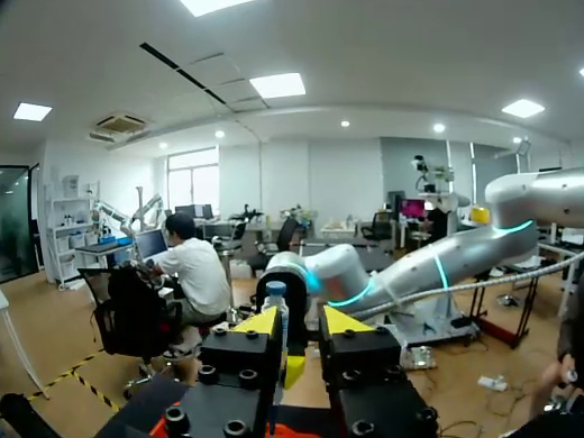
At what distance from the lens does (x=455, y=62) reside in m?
1.634

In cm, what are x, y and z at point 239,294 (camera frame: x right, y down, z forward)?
(-68.8, 99.4, 297.2)

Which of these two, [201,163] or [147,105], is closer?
[147,105]

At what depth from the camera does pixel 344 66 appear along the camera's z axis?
2.169m

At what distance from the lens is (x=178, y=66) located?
1859 millimetres

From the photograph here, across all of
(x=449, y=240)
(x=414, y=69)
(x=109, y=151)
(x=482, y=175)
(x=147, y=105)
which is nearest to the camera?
(x=449, y=240)

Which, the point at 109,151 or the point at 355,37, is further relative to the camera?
the point at 109,151

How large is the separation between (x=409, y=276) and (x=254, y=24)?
2.018 meters

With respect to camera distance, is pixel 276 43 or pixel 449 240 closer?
pixel 449 240

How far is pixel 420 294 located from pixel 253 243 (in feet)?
11.638

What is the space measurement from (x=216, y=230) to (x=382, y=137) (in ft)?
13.500

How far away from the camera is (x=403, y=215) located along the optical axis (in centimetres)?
450.6

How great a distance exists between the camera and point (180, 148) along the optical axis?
4.966m

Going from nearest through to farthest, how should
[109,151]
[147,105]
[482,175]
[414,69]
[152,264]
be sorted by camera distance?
1. [152,264]
2. [414,69]
3. [147,105]
4. [109,151]
5. [482,175]

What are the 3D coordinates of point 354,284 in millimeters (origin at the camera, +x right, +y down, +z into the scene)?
(119, 126, 435)

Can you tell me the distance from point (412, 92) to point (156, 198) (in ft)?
12.544

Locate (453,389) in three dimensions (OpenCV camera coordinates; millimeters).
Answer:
(1055, 1132, 996)

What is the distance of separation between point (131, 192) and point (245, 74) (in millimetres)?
4099

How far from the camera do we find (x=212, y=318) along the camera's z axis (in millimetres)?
1570

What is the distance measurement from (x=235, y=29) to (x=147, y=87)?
1370 mm

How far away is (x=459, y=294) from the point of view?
236.0 centimetres

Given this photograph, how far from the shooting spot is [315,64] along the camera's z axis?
214.7 centimetres

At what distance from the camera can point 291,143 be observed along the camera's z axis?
498.3cm
